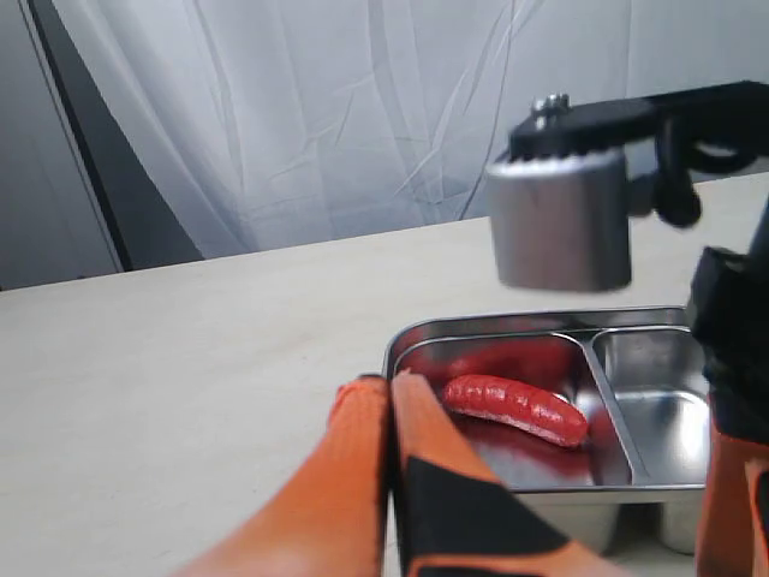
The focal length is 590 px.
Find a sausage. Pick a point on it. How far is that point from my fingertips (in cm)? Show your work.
Where the fingertips would meet: at (390, 419), depth ≈ 12.0 cm
Sausage: at (508, 402), depth ≈ 38.7 cm
Forward = object depth - fingertip depth = 38.7 - 12.0 = 26.7 cm
Right of the fingertips ≈ 8.1 cm
Down from the fingertips ≈ 5.9 cm
Straight-line distance = sqrt(forward^2 + right^2 + down^2) = sqrt(26.7^2 + 8.1^2 + 5.9^2) = 28.5 cm
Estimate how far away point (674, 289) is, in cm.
53.1
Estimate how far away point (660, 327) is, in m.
0.397
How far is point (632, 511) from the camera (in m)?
0.308
